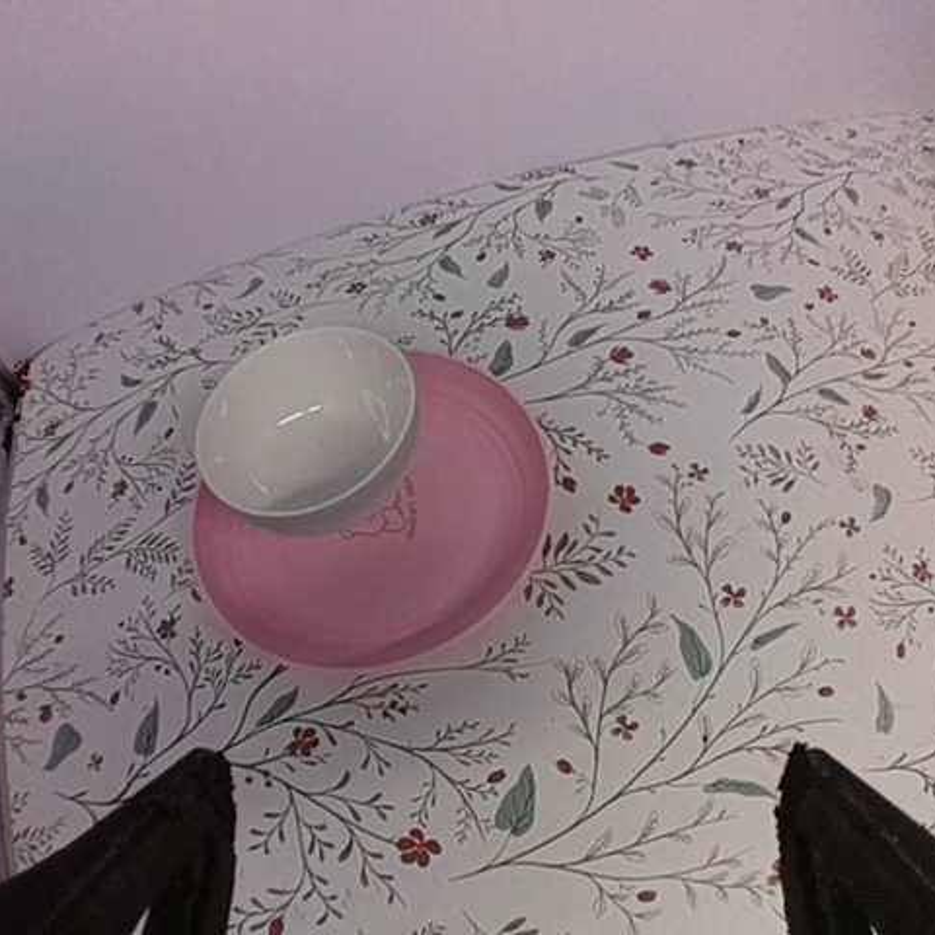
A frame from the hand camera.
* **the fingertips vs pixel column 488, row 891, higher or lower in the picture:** higher
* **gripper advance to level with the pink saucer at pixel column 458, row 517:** 0.24 m
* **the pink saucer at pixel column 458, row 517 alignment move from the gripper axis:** left 0.03 m, down 0.09 m
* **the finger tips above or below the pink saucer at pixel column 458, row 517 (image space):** below
